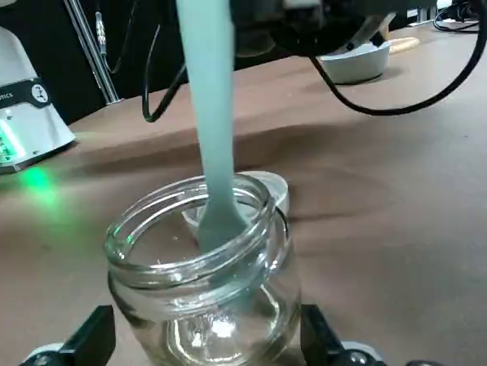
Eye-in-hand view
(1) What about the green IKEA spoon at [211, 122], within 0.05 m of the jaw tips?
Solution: No
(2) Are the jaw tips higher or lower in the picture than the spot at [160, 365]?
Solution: Higher
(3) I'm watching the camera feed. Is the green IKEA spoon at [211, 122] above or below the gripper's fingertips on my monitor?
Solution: Above
